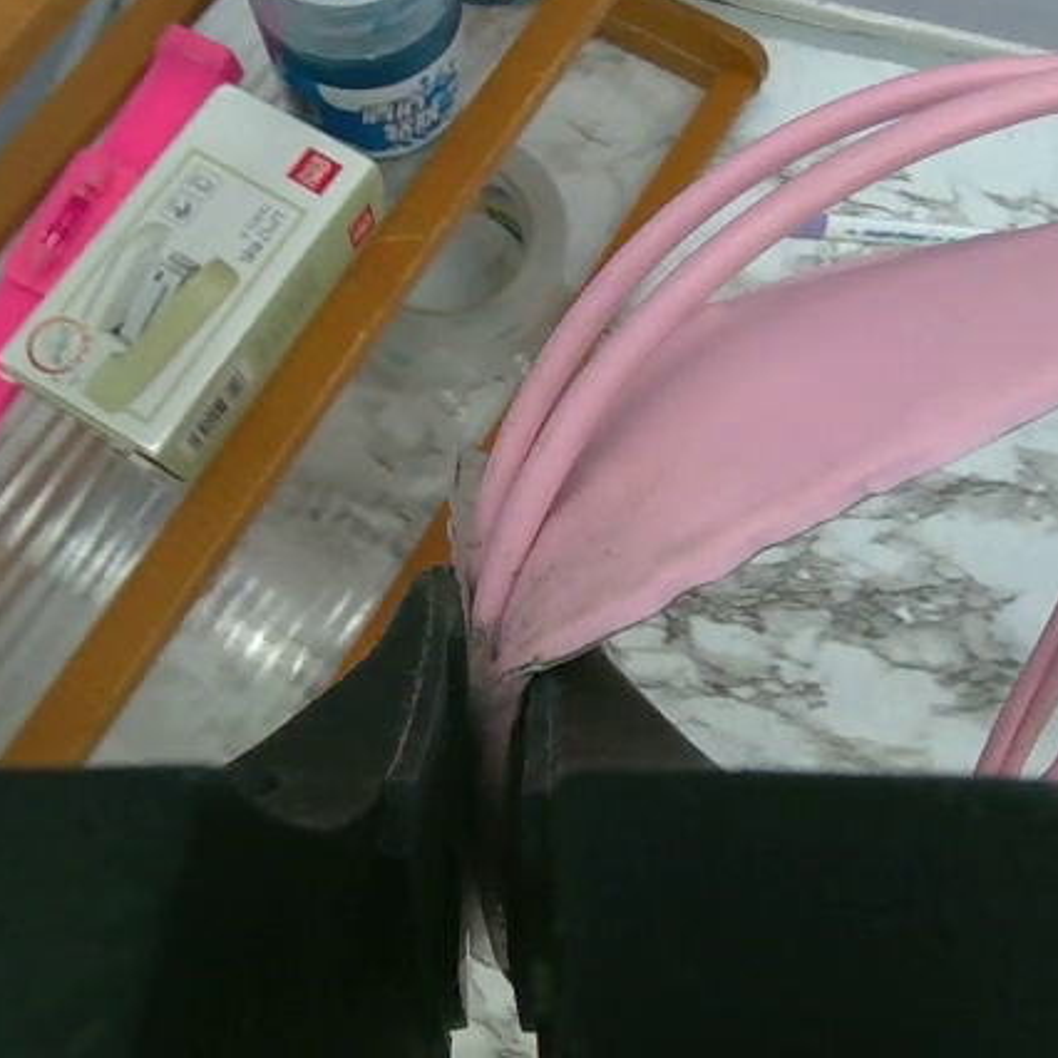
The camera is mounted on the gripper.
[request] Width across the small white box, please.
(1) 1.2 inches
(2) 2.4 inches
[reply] 2
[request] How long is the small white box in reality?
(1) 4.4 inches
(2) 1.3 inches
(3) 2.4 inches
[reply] 1
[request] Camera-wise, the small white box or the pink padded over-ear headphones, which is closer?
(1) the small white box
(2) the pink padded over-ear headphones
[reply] 2
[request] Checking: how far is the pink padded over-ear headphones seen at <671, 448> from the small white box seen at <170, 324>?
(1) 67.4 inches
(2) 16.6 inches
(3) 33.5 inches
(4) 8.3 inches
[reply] 4
